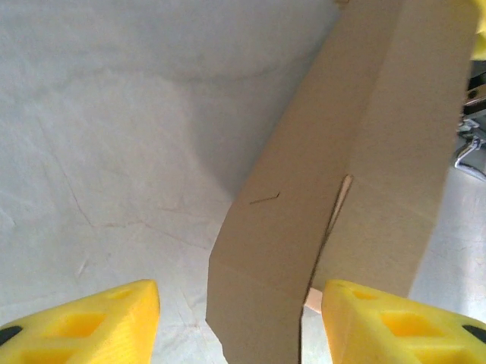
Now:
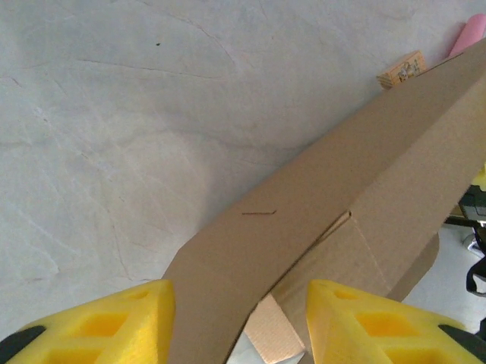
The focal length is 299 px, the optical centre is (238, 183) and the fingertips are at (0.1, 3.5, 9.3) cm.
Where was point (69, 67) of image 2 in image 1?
out of view
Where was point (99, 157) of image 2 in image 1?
[35, 104]
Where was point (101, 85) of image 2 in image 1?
[22, 25]
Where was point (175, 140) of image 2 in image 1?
[114, 79]
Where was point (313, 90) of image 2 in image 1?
[260, 13]
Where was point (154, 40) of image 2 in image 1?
out of view
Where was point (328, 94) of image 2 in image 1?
[278, 16]
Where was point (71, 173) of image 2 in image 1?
[8, 123]
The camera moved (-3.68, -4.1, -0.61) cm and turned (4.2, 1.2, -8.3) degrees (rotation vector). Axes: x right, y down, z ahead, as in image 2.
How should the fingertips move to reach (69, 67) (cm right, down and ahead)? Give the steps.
In image 1: out of view, so can't triangulate
Depth by eye ≈ 19.9 cm
Right of the camera ≈ -11.4 cm
Down from the camera ≈ -7.8 cm
Offset = (right, down, depth) - fingertips = (-11.4, -7.8, 19.9) - (0.1, 3.5, 9.3) = (-11.5, -11.3, 10.6) cm
Between the fingers? no
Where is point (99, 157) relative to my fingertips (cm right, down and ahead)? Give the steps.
In image 1: (35, 104)
Lens distortion: small
With the camera's turn undone = (35, 104) rotated by (-4.2, -1.2, 8.3) degrees = (42, 98)
Shift in y = 98 - 157 = -59 px
Pixels from centre = 98 - 183 = -85 px
Depth = (focal length · move down - pixels from centre · move ahead) / shift = (299 · (-4.1) - (-85) · (-0.61)) / (-59) = (-1225.9 - 51.85) / (-59) = -1277.75 / (-59) = 21.7 cm
Right of the camera = (x - centre x) · depth / focal length = (99 - 238) · 21.7 / 299 = -10.1 cm
Down from the camera = (y - centre y) · depth / focal length = (157 - 183) · 21.7 / 299 = -1.9 cm
Offset = (right, down, depth) - fingertips = (-10.1, -1.9, 21.7) - (0.1, 3.5, 9.3) = (-10.2, -5.4, 12.4) cm
Between the fingers? no
